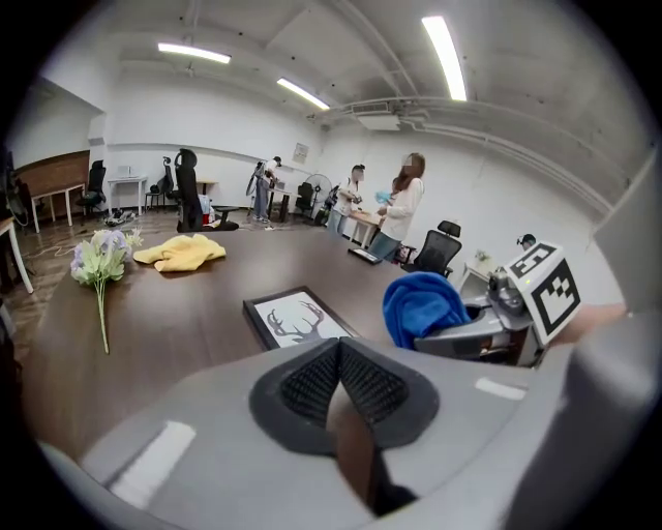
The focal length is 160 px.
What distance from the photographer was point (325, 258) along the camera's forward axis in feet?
2.01

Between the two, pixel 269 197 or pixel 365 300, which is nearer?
pixel 365 300

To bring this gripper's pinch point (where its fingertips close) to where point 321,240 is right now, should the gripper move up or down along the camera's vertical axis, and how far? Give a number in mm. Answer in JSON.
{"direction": "up", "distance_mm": 173}

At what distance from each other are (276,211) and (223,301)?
4.26m

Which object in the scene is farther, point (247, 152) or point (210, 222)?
point (247, 152)

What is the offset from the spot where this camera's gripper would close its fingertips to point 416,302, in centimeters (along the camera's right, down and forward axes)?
(9.1, -0.7, 5.9)

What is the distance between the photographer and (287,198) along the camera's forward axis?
3813 millimetres

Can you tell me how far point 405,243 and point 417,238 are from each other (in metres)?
0.25

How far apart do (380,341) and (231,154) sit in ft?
15.05

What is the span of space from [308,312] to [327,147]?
534.5cm

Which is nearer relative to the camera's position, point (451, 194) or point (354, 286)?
point (354, 286)

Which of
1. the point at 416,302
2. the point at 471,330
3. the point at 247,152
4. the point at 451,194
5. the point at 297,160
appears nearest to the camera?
the point at 471,330

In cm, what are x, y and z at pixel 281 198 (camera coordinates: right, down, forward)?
(-139.8, -178.5, 396.1)

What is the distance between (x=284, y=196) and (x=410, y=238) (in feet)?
10.48

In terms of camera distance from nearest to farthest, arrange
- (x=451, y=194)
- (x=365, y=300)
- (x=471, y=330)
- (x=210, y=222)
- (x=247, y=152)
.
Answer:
(x=471, y=330)
(x=365, y=300)
(x=210, y=222)
(x=451, y=194)
(x=247, y=152)

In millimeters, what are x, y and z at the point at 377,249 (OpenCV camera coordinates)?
(454, -138, 1564)

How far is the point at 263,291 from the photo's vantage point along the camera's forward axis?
33.2cm

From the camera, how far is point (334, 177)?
4.07 metres

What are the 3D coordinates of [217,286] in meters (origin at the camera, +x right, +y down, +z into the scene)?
(-0.252, 0.050, 0.294)

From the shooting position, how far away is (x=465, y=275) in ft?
6.78

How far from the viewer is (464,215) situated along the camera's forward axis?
2.22 metres

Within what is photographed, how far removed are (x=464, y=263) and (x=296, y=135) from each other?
16.863 ft

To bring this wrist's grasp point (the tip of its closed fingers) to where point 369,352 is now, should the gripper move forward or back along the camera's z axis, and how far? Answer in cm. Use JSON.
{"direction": "back", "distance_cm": 2.4}

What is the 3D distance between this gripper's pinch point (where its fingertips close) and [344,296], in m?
0.30

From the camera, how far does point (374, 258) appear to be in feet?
2.49

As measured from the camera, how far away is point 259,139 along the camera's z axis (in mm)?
3090

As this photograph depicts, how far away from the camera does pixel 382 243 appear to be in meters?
1.53
